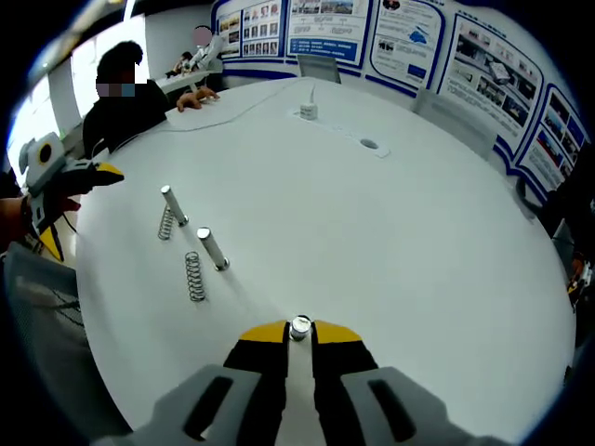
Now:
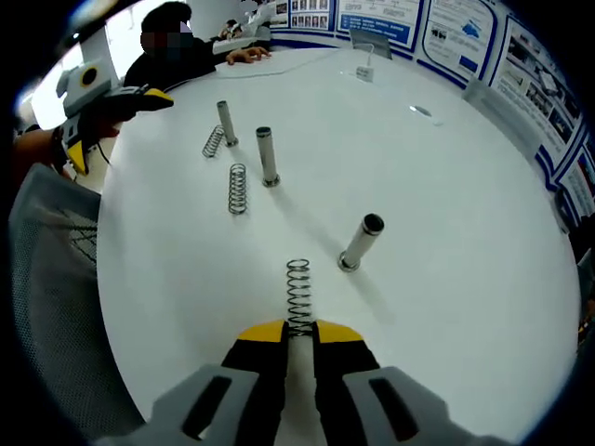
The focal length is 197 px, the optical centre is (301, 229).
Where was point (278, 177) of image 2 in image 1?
[227, 262]
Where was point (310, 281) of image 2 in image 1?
hidden
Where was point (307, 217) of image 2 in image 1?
[257, 298]
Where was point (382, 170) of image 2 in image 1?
[325, 233]
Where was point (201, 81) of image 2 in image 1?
[152, 134]
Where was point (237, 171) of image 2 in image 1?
[191, 259]
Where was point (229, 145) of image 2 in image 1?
[180, 225]
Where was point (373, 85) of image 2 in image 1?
[317, 122]
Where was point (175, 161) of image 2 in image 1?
[135, 241]
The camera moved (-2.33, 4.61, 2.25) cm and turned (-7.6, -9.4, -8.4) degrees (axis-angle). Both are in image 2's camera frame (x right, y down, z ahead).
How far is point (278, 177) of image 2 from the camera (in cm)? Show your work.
Match in image 1: (227, 262)
Lens distortion: small
Without the rotation = (227, 262) rotated by (7.6, 9.4, 8.4) degrees = (261, 226)
Parallax in y = 226 - 177 = 49 px
Pixels from centre = 226 - 229 = -3 px
Depth = (focal length × move down - pixels from centre × move ahead) / parallax = (197 × 4.61 - (-3) × 2.25) / 49 = (908.17 - (-6.75)) / 49 = 914.92 / 49 = 18.7 cm
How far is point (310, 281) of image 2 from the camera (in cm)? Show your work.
Match in image 1: hidden, so can't triangulate
Depth ≈ 13.6 cm
